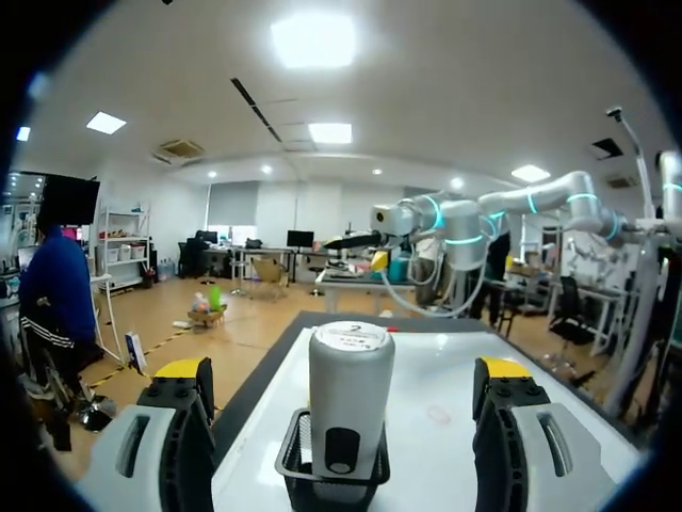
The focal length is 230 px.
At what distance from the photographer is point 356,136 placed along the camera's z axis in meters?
3.04

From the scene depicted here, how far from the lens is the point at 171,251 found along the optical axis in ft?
13.20

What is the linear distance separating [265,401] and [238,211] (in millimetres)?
5534

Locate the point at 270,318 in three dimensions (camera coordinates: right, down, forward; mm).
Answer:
(-991, 705, 2759)

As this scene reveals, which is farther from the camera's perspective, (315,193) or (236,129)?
(315,193)

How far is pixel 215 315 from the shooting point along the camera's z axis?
2.19 meters

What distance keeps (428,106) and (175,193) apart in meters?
5.24

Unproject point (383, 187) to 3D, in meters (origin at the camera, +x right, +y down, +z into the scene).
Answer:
(0.866, -1.820, 5.088)

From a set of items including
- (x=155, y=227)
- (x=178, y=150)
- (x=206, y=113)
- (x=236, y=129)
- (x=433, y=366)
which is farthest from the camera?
(x=155, y=227)

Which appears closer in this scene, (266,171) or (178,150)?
(178,150)

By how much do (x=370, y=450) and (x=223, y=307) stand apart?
2.76 m

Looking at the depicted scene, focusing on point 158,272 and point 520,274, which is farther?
point 158,272

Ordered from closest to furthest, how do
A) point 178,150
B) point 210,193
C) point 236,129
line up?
point 236,129, point 178,150, point 210,193

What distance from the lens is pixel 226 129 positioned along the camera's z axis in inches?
100.07

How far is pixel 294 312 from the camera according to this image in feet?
10.34

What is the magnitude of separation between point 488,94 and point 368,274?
2.26 metres

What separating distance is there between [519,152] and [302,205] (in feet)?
15.02

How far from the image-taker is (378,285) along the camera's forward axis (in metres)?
1.53

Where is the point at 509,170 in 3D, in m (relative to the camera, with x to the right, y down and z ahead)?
(3.067, -1.764, 3.148)

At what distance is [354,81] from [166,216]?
181.43 inches

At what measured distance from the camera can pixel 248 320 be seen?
8.477ft

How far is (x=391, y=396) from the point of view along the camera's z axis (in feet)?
1.08

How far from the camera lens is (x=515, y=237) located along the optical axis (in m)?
4.12
